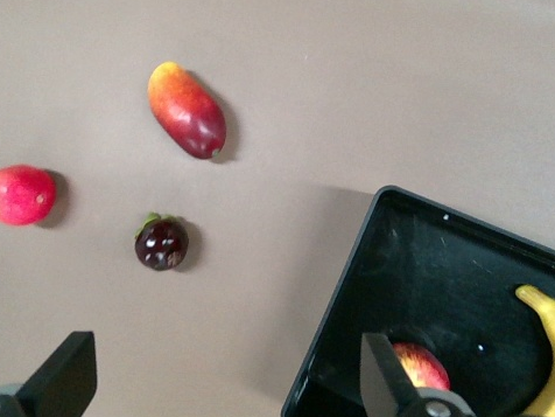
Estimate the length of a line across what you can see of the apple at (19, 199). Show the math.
Actual size ≈ 7.2 cm
Opposite edges: (19, 165), (19, 224)
Size in the image = 224 - 165 = 59 px
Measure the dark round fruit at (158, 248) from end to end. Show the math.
Actual size ≈ 5.9 cm
Opposite edges: (150, 266), (174, 218)
Size in the image = sqrt((174 - 150)^2 + (266 - 218)^2) = 54 px
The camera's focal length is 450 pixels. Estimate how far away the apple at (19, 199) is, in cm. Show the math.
Distance from the camera = focal length * actual size / size in the image = 450 * 7.2 / 59 = 54.9 cm
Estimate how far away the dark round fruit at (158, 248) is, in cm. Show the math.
Distance from the camera = focal length * actual size / size in the image = 450 * 5.9 / 54 = 49.2 cm
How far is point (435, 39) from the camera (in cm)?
48.0
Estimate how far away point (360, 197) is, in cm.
49.7
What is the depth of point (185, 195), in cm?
54.4
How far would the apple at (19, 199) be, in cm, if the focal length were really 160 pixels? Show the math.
Distance from the camera = focal length * actual size / size in the image = 160 * 7.2 / 59 = 19.5 cm
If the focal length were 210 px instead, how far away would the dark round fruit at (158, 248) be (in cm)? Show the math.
Distance from the camera = focal length * actual size / size in the image = 210 * 5.9 / 54 = 22.9 cm
